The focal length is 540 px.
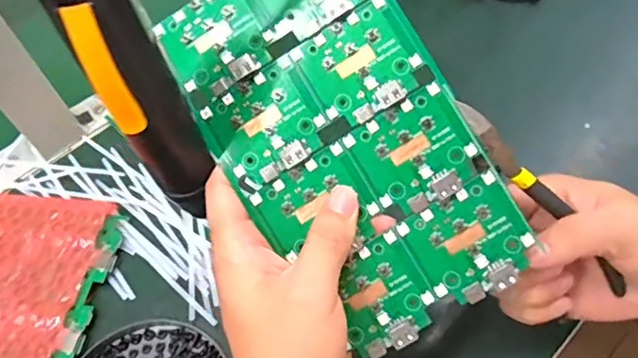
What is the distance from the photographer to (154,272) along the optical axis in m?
0.41

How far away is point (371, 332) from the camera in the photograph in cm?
28.8

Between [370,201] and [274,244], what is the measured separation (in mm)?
57

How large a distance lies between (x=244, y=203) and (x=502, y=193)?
5.36 inches

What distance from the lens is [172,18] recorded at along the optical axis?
0.30m

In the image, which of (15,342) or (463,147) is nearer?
(463,147)

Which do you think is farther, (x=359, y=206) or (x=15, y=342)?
(x=15, y=342)

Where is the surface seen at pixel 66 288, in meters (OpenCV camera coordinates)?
(-0.180, 0.078, 0.402)

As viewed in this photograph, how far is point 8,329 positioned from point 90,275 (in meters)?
0.06

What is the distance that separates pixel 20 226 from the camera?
429mm

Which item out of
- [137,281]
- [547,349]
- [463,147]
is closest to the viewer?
[463,147]

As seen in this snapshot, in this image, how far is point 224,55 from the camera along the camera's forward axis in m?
0.29

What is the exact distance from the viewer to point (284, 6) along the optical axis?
28.9cm

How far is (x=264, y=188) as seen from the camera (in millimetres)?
294

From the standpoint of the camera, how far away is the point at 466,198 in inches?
10.85

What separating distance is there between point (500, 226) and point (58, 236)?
32.3 centimetres

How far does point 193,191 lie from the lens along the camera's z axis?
11.88 inches

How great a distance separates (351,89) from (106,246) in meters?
0.24

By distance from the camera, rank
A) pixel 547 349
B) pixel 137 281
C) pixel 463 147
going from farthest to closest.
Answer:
pixel 137 281, pixel 547 349, pixel 463 147

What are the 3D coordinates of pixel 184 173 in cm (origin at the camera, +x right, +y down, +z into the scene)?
(-7.1, -0.3, 29.3)

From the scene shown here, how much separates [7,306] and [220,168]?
0.703 ft

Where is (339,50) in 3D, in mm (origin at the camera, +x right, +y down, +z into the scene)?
(11, -69, 284)

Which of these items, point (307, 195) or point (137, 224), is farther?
point (137, 224)
